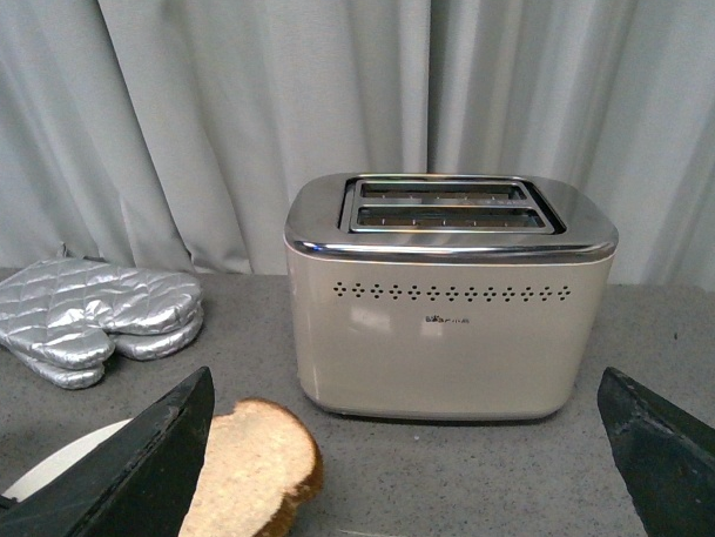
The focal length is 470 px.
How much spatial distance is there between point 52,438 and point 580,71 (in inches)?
24.45

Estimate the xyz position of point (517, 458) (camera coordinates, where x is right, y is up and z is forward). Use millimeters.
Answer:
(132, -157, 381)

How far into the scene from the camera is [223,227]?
1.979ft

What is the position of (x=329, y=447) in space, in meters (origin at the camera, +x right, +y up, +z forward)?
(-0.024, -0.151, 0.393)

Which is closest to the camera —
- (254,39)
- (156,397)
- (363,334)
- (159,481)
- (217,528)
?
(159,481)

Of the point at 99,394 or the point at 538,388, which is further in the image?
the point at 99,394

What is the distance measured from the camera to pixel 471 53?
48.8cm

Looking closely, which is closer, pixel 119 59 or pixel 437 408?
pixel 437 408

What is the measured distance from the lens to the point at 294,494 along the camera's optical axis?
0.276 metres

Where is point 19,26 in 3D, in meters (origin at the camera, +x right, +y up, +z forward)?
(-0.350, 0.251, 0.485)

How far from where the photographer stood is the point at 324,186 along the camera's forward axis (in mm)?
419

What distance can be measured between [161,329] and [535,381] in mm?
367

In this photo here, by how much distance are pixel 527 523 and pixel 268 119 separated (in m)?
0.472

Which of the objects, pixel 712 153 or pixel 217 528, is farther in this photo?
pixel 712 153

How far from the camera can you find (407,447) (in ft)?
1.288

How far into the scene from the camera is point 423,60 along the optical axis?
480 millimetres

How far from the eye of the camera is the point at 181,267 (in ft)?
2.073

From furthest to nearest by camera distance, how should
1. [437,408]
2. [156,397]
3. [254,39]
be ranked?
[254,39] > [156,397] > [437,408]

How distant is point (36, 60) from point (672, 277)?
827 mm

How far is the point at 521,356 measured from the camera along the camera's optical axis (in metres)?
0.368

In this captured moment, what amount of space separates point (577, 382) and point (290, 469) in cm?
30.8

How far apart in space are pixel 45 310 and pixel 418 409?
0.418 meters

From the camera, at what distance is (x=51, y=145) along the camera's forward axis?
0.563 m
